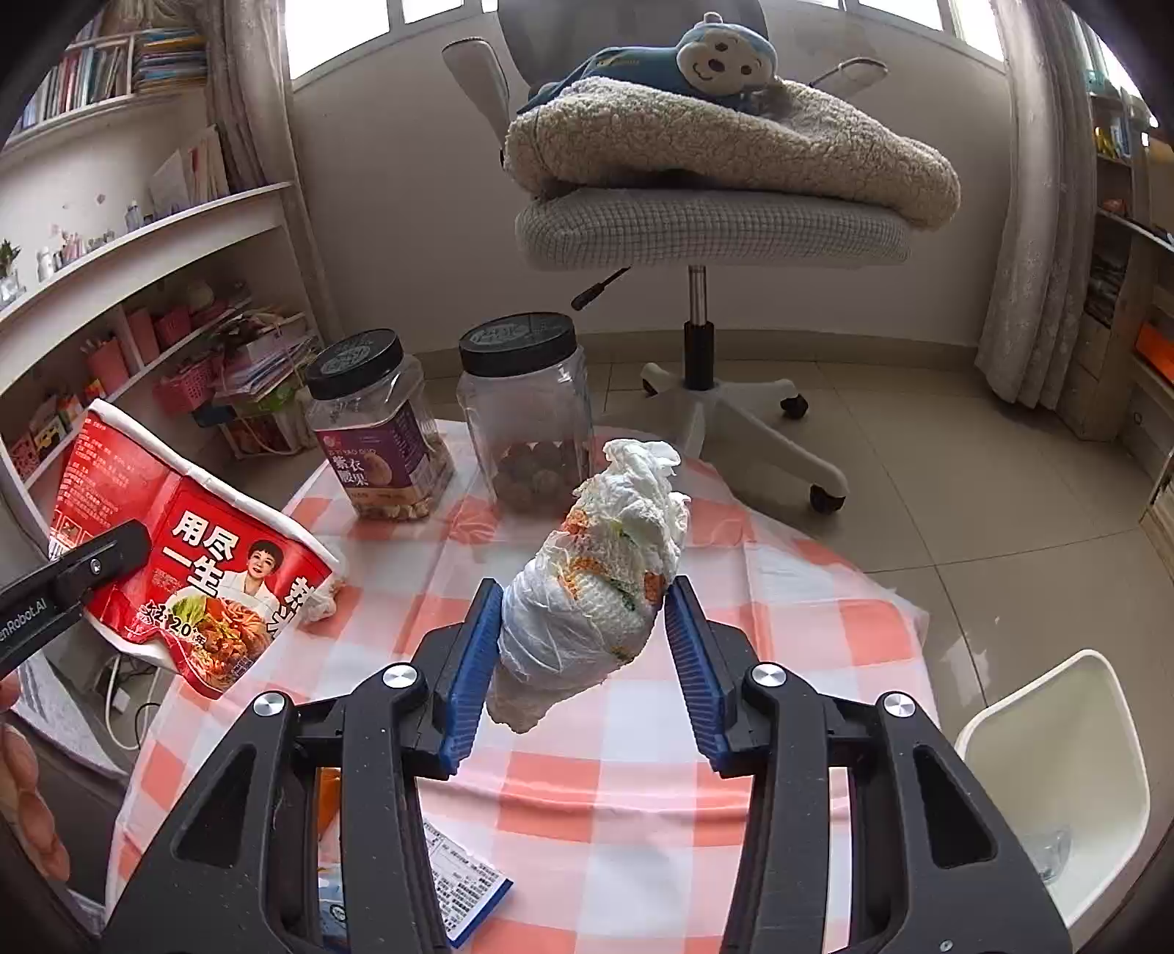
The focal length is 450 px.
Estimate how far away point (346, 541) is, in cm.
40.5
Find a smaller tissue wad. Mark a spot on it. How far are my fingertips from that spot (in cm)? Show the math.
Where the fingertips would meet: at (590, 605), depth ≈ 12.9 cm
Smaller tissue wad: at (580, 610), depth ≈ 10.5 cm
Forward = object depth − fingertip depth = 10.5 − 12.9 = -2.4 cm
Right of the fingertips ≈ -0.3 cm
Down from the fingertips ≈ -0.5 cm
Straight-line distance = √(forward² + right² + down²) = √((-2.4)² + (-0.3)² + (-0.5)²) = 2.5 cm
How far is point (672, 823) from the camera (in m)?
0.192
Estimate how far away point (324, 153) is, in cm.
86.8
